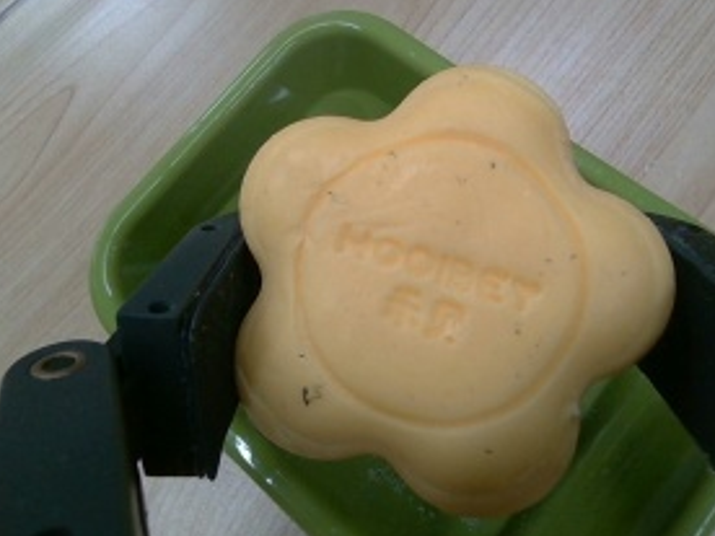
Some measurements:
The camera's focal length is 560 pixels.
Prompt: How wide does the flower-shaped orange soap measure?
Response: About 4.9 centimeters.

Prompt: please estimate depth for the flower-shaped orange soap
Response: About 6.3 centimeters.

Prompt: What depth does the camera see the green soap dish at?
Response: About 10.6 centimeters.

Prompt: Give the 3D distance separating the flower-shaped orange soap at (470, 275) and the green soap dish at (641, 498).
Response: About 7.4 centimeters.

